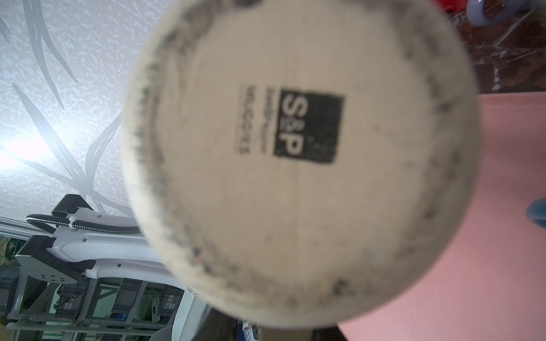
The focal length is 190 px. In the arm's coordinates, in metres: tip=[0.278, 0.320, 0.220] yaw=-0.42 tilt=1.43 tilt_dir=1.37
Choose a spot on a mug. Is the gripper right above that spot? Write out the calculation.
Mug: at (476, 17)
Where the gripper would land: (463, 331)
Offset right in the picture ≈ 0.186 m
Offset up in the picture ≈ 0.210 m
Picture right, in the arm's axes = (cos(yaw), sin(yaw)) = (cos(-0.42), sin(-0.42)) = (0.913, -0.408)
Picture up, in the arm's axes = (-sin(yaw), cos(yaw)) = (0.408, 0.913)
Move = offset right * picture right + offset up * picture up = 0.186 * (0.913, -0.408) + 0.210 * (0.408, 0.913) = (0.255, 0.116) m
New position = tip + move = (0.278, 0.320) + (0.255, 0.116) = (0.533, 0.436) m
Distance to move = sqrt(0.255^2 + 0.116^2) = 0.280 m
Lined up (within 0.02 m)? 0.280 >= 0.02, so no
